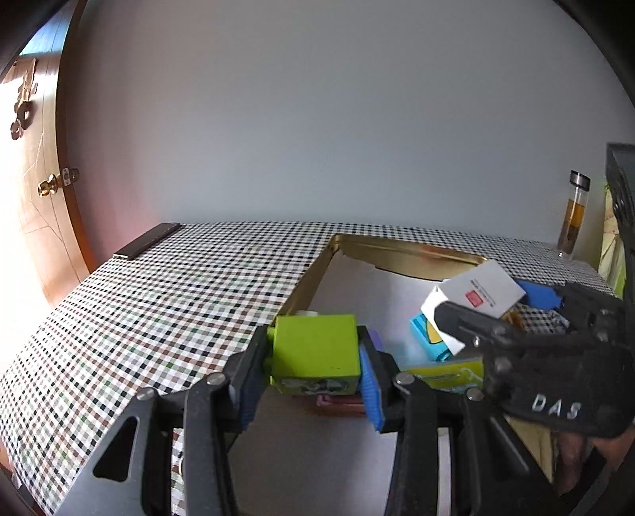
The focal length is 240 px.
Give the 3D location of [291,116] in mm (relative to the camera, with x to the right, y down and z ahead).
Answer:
(-35, -280, 377)

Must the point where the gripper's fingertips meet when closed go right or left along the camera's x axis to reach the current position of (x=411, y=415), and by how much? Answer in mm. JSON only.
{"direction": "right", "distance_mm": 30}

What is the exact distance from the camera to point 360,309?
231mm

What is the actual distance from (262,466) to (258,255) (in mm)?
286

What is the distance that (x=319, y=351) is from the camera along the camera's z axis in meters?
0.098

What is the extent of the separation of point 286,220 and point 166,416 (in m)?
0.454

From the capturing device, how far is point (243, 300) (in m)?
0.259

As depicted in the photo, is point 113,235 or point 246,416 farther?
point 113,235

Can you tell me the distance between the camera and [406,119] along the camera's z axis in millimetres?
346

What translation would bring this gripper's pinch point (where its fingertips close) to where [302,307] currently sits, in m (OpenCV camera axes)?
(-0.008, -0.002, 0.082)

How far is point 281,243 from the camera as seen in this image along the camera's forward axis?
38.4cm

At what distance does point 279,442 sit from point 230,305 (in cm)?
16.1

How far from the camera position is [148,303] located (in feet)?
0.821

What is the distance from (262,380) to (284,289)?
0.607 feet

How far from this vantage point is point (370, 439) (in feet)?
0.403

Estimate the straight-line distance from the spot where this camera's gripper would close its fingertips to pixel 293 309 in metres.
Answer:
0.061

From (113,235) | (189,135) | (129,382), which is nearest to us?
(129,382)

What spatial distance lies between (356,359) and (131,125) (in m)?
0.683

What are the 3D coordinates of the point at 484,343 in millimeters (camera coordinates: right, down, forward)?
(80, 34, 88)

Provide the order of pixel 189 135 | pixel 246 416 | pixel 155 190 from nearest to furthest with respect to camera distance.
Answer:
pixel 246 416 → pixel 189 135 → pixel 155 190

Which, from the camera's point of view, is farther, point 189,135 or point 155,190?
point 155,190

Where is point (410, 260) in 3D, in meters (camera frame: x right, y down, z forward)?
(0.119, -0.012, 0.272)

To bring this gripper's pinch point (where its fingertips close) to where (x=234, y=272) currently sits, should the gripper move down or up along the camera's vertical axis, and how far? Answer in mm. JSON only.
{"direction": "up", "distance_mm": 32}

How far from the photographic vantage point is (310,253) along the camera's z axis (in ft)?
1.154

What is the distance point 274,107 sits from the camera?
37.0 centimetres

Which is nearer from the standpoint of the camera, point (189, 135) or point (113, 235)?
point (189, 135)

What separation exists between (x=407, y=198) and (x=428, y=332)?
13.47 inches
